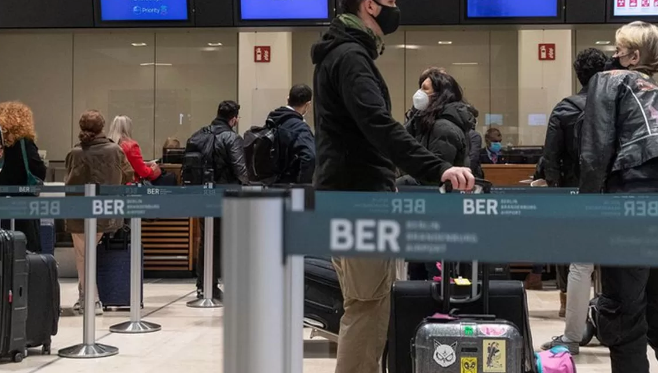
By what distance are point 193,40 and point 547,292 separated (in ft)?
19.6

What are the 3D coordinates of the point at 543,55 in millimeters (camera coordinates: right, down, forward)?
(2634, -1605, 10646)

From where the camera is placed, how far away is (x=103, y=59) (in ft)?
38.7

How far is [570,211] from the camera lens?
2953mm

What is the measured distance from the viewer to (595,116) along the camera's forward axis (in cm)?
303

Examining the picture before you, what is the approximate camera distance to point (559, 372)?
109 inches

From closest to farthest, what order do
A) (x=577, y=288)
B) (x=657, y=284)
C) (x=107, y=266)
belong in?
(x=657, y=284) < (x=577, y=288) < (x=107, y=266)

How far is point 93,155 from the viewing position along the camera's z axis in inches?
276

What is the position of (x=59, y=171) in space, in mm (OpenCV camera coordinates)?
(-3646, -207, 11807)

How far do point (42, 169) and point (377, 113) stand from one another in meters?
4.16

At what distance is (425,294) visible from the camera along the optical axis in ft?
9.29

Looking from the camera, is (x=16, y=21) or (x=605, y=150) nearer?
(x=605, y=150)

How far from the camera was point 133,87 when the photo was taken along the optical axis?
11.7 meters

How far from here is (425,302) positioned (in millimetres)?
2834

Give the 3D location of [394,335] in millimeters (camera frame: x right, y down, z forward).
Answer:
(216, 489, 2852)

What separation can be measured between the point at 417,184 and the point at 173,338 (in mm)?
1950

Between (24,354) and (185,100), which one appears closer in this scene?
(24,354)

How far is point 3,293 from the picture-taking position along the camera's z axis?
4.90 metres

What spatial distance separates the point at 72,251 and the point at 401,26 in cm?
434

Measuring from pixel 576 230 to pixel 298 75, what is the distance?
10.6 metres

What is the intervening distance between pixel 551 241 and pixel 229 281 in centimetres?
50

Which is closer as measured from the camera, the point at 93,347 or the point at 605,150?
the point at 605,150

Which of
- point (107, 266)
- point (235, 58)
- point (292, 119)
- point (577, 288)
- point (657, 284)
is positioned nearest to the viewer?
point (657, 284)
